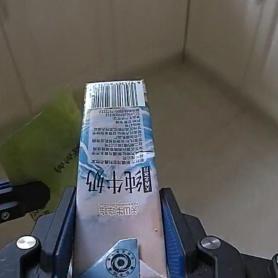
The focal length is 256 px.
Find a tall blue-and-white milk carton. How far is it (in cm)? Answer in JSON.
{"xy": [117, 178], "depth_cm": 11.3}
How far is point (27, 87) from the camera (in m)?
0.963
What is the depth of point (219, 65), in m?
1.127
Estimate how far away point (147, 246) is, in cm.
9.3
